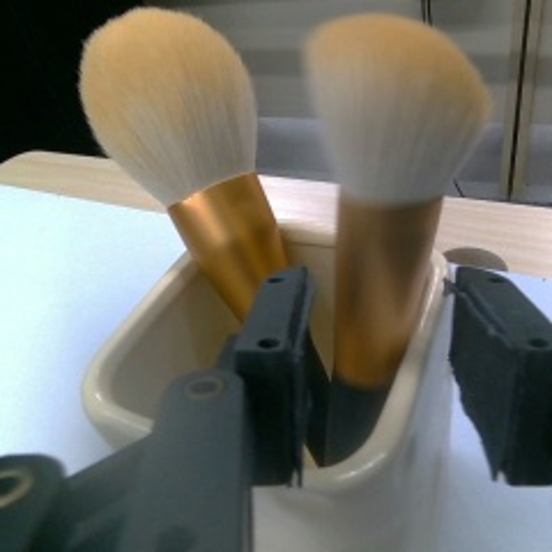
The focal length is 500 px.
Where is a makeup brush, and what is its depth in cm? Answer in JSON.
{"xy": [166, 90], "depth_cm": 12.4}
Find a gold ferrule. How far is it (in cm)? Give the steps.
Location: (224, 219)
Edges: (198, 266), (276, 227)
Size in pixels = √((276 - 198)² + (266 - 227)²) = 87 px
Physical size ≈ 2.6 cm
Distance = focal length · physical size / size in pixels = 500 · 2.6 / 87 = 14.9 cm
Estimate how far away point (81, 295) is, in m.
0.327
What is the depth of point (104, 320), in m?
0.305
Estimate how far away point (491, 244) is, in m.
0.339
